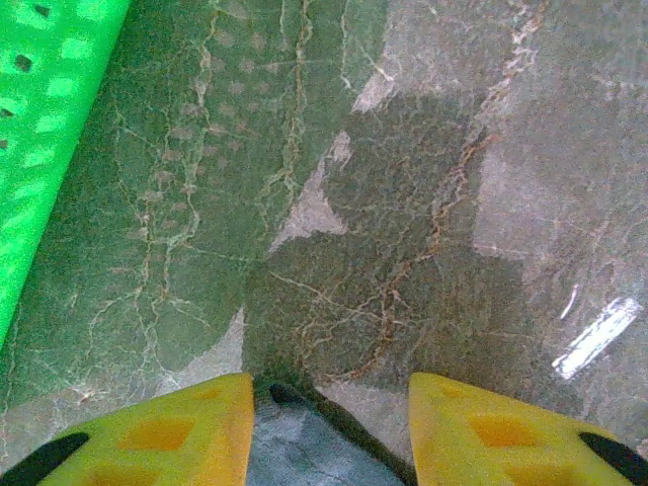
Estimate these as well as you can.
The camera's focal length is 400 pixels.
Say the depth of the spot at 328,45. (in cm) 8.0 cm.
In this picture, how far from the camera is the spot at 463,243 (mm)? 84 mm.
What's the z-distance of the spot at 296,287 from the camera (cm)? 9.3 cm.
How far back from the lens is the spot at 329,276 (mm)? 91 mm.
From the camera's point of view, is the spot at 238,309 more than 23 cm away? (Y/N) N.
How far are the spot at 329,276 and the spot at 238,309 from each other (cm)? 2.5 cm.
